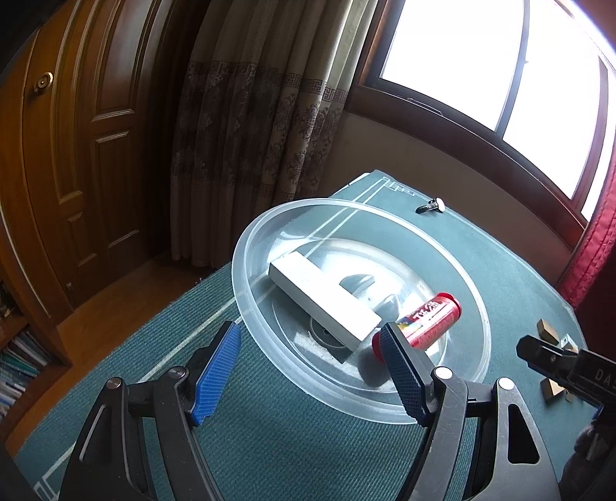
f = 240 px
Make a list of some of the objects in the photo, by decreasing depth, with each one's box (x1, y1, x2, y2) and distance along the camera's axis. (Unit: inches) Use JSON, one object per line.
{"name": "patterned beige curtain", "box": [171, 0, 376, 267], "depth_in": 24.0}
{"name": "small metal object", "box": [415, 198, 445, 214], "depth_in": 16.7}
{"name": "clear plastic bowl", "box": [232, 198, 491, 424], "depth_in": 9.6}
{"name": "white rectangular box", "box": [268, 251, 381, 350], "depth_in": 6.0}
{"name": "red can", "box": [372, 292, 462, 362], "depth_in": 5.8}
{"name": "small metal object", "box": [435, 367, 453, 380], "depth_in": 2.7}
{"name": "small metal object", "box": [168, 366, 186, 379], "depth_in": 2.6}

